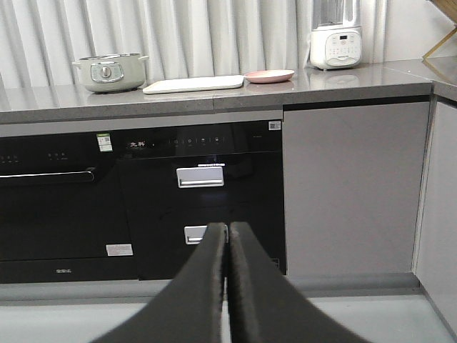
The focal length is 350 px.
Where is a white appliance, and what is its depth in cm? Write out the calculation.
Location: (337, 28)
Endpoints: (311, 35), (361, 35)
Apparent size = 361 - 311 = 50 px
Actual size ≈ 20.2 cm
Distance from the camera = focal length · actual size / apparent size = 350 · 20.2 / 50 = 141.4 cm
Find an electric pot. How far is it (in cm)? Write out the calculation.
Location: (108, 73)
Endpoints: (82, 75), (144, 70)
Apparent size = √((144 - 82)² + (75 - 70)²) = 62 px
Actual size ≈ 24.1 cm
Distance from the camera = focal length · actual size / apparent size = 350 · 24.1 / 62 = 136.0 cm
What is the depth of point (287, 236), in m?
1.33
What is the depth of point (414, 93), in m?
1.11
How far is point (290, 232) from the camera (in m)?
1.33
